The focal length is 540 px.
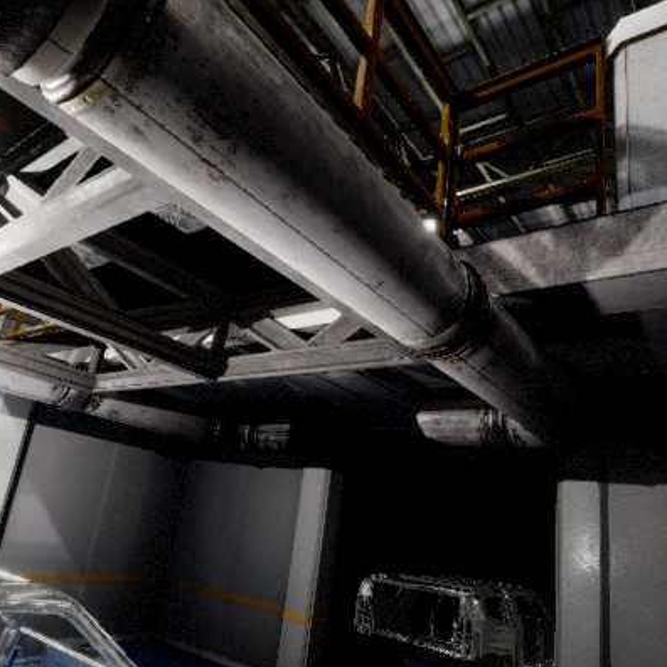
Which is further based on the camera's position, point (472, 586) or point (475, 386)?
point (472, 586)

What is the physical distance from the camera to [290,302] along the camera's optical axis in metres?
4.33

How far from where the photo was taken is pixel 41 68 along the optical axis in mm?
1283

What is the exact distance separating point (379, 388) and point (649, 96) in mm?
3350

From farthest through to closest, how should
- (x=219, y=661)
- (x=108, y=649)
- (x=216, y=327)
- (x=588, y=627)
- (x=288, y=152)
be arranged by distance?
1. (x=219, y=661)
2. (x=588, y=627)
3. (x=216, y=327)
4. (x=108, y=649)
5. (x=288, y=152)

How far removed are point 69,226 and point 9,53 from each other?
1.20m

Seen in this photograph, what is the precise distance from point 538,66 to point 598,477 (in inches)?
176

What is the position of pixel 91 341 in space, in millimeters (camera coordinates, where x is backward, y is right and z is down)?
(-5847, -2632, 108)

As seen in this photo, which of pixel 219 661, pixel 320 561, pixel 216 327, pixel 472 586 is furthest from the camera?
pixel 219 661

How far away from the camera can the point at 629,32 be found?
3.45 metres

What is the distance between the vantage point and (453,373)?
118 inches

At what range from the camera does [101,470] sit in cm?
912

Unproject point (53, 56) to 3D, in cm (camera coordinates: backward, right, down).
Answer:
(-126, -63, -61)

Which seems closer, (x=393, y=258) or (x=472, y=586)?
(x=393, y=258)

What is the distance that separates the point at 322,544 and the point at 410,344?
241 inches

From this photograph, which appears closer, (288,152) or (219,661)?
(288,152)

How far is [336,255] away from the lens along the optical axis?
1968 mm

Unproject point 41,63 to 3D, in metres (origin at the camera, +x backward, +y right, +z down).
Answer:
(-1.27, -0.66, -0.61)

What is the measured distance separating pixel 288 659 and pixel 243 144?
787 cm

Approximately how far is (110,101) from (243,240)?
3.00 feet

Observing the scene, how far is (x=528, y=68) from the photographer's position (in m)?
3.86

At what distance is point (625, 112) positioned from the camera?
3304mm

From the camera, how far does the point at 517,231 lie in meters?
12.2
